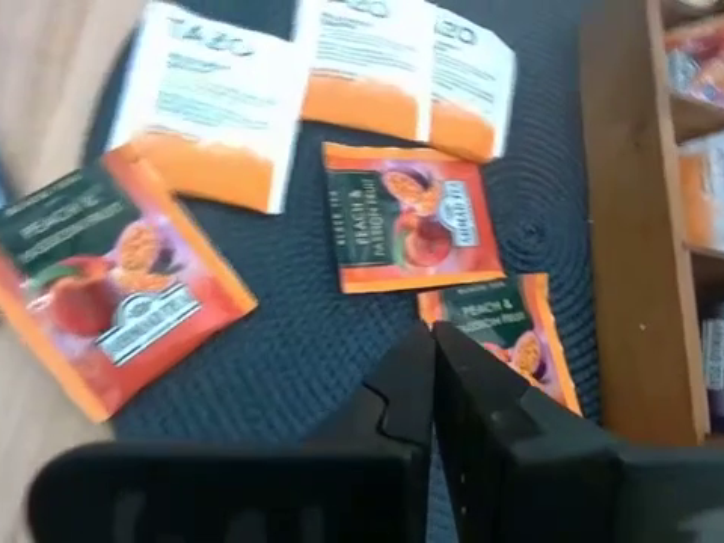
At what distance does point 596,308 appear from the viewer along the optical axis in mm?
232

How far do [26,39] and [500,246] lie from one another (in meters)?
0.209

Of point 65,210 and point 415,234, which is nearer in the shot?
point 65,210

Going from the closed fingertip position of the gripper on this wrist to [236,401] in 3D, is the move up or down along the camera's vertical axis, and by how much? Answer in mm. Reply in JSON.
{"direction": "down", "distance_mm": 28}

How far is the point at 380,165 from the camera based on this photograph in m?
0.213

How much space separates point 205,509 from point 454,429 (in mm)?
55

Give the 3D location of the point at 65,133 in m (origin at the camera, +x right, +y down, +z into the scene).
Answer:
(-0.110, -0.051, 0.185)

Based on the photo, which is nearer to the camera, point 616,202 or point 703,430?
point 703,430

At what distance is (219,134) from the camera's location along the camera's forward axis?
0.640ft

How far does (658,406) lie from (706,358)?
5.1cm

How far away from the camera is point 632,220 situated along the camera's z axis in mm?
219

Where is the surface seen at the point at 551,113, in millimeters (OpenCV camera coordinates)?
(101, -84, 257)

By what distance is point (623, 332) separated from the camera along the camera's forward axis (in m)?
0.213

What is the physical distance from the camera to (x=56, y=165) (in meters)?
0.182

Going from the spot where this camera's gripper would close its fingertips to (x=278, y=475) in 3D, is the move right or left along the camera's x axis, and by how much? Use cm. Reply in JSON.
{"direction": "left", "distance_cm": 2.1}

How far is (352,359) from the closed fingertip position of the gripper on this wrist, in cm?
8.6

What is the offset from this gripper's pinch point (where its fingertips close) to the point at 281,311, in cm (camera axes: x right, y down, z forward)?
(-4.6, -0.3, 7.9)

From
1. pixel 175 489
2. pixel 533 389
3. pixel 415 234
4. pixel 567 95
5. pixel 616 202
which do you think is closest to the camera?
pixel 175 489

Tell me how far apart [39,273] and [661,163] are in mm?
246

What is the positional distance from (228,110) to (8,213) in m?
0.084

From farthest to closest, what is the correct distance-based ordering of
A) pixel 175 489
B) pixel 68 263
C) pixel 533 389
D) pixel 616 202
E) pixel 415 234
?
pixel 616 202
pixel 415 234
pixel 68 263
pixel 533 389
pixel 175 489

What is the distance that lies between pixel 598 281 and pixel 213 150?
0.606ft

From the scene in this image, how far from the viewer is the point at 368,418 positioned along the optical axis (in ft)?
0.212

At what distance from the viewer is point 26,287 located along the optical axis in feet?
0.532

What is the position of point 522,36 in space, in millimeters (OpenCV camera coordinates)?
(89, -129, 265)

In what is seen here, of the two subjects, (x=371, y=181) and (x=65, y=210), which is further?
(x=371, y=181)

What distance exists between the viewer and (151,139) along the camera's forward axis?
0.612ft
